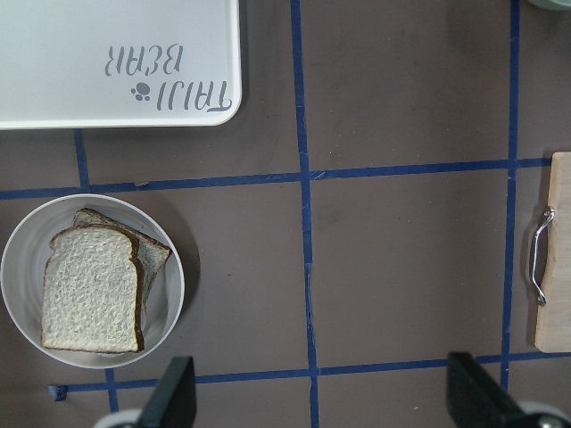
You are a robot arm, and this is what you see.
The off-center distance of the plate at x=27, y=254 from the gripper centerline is 30 cm left.
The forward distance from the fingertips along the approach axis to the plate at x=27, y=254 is 30 cm.
